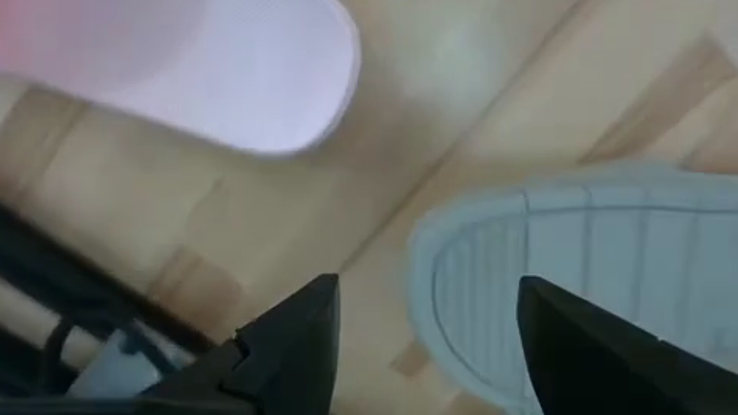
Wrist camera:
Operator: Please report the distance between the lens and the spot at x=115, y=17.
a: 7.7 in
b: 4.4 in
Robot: a
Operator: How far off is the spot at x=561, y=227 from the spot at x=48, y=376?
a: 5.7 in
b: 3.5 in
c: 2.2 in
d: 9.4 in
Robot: d
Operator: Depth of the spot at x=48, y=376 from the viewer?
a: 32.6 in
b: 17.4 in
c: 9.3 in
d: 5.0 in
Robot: c
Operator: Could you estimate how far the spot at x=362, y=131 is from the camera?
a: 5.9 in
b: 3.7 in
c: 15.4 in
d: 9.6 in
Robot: d
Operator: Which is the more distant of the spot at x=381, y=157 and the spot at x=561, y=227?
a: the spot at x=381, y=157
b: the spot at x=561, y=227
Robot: a
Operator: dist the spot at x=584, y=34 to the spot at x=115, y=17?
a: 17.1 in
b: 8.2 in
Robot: b
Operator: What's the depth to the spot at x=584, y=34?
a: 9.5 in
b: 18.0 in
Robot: a
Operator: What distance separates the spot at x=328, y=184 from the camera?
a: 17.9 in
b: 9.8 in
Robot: b
